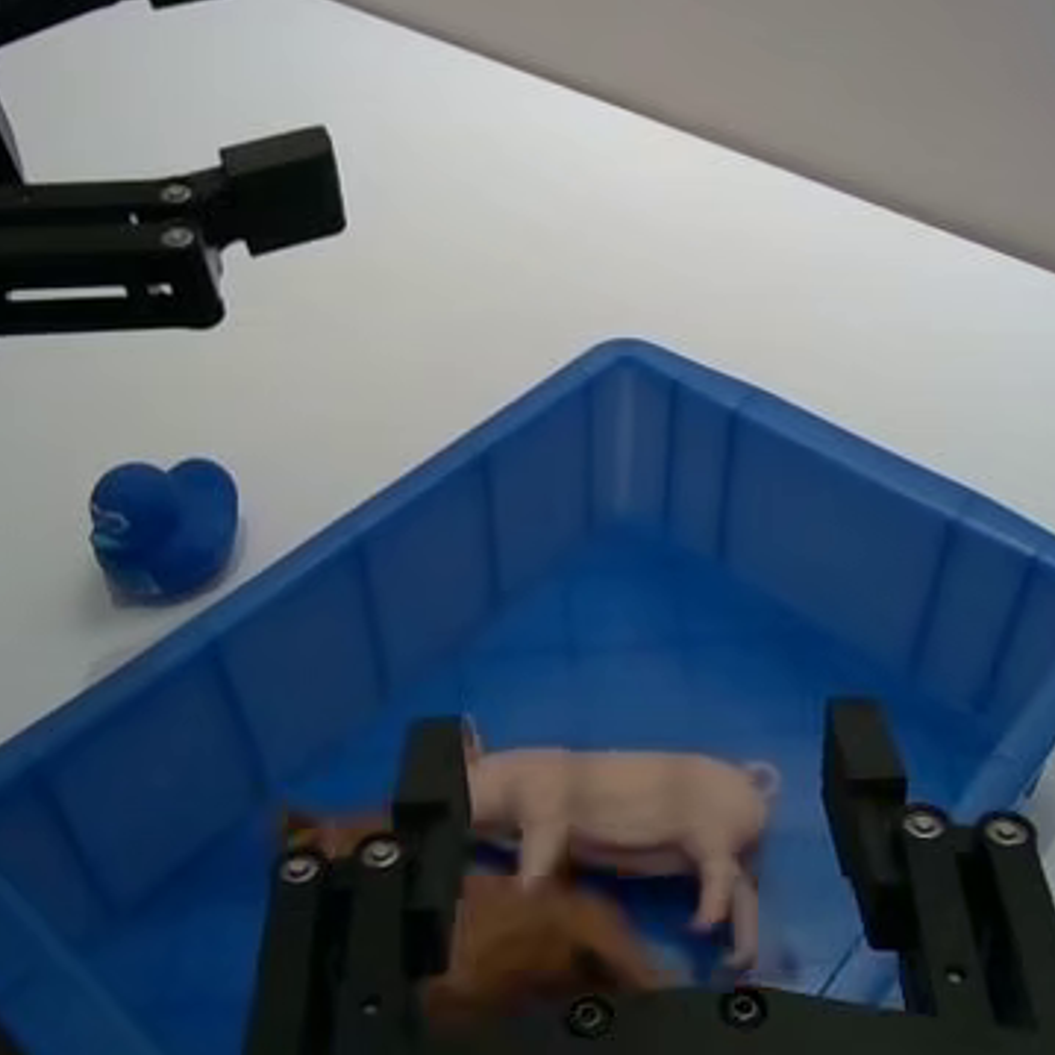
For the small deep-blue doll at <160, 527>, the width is 4.6 cm.
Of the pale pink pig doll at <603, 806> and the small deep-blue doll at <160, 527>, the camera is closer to the pale pink pig doll.
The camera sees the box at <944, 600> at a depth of 33.1 cm.
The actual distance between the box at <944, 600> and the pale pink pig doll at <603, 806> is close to 11.5 cm.
